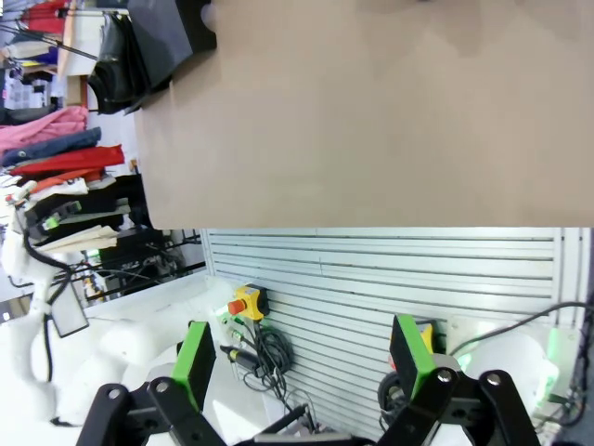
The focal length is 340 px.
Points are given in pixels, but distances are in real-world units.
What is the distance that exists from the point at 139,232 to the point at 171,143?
2.738m

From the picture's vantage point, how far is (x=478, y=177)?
0.338 metres

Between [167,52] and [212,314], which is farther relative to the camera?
[212,314]

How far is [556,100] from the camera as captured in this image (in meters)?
0.252

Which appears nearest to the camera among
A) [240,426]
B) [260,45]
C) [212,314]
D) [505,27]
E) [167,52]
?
[505,27]

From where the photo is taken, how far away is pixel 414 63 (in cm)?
35.5

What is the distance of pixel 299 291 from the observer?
2.664 ft

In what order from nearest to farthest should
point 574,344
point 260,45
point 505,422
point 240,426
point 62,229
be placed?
point 505,422
point 574,344
point 260,45
point 240,426
point 62,229

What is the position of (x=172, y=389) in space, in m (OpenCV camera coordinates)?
(-0.038, 0.049, 0.091)

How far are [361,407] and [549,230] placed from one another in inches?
23.75

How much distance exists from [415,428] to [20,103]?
10164 millimetres

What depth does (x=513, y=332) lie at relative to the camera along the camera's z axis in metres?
0.438

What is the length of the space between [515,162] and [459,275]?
260 mm

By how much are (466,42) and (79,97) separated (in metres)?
7.056

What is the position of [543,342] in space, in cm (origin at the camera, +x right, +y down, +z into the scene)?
(38.7, 17.5, 40.6)

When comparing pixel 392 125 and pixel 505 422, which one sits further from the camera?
pixel 392 125

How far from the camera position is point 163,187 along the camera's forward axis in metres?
0.912

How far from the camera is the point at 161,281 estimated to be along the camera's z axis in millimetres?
3598

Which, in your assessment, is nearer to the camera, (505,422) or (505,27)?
(505,422)

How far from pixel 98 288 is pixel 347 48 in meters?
3.554

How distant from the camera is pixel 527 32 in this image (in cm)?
24.8

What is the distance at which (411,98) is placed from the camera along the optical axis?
37.2 cm

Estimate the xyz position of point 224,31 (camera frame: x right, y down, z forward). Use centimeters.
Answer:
(-14.4, -39.8, 58.2)
